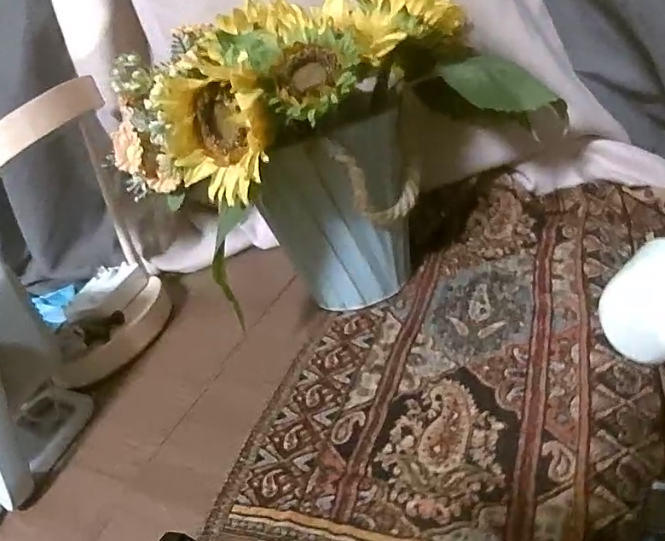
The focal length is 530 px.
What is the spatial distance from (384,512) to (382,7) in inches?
13.47

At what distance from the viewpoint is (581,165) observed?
485 mm

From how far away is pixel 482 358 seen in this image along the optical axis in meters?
0.349

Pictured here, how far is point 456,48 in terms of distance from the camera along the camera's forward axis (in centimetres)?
40.8

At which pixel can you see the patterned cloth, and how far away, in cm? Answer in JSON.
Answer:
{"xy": [451, 422], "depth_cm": 30.8}

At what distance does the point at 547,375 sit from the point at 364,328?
0.532 feet

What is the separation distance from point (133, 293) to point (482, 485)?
1.530ft

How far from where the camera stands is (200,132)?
339 mm

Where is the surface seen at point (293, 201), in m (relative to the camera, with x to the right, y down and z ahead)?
(-0.030, -0.053, 0.399)

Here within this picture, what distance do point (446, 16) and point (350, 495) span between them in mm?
344

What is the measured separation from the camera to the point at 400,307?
0.438 meters

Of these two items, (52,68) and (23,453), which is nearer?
(23,453)

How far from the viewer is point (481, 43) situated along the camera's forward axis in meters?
0.410

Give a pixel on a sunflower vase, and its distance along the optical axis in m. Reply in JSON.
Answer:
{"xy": [340, 235], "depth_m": 0.414}

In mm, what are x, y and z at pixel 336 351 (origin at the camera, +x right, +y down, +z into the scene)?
(3, 64, 414)

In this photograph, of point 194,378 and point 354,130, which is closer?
point 354,130

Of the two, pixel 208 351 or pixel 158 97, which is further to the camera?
pixel 208 351

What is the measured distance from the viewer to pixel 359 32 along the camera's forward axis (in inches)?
12.62

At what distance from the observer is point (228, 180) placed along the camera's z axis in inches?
13.06
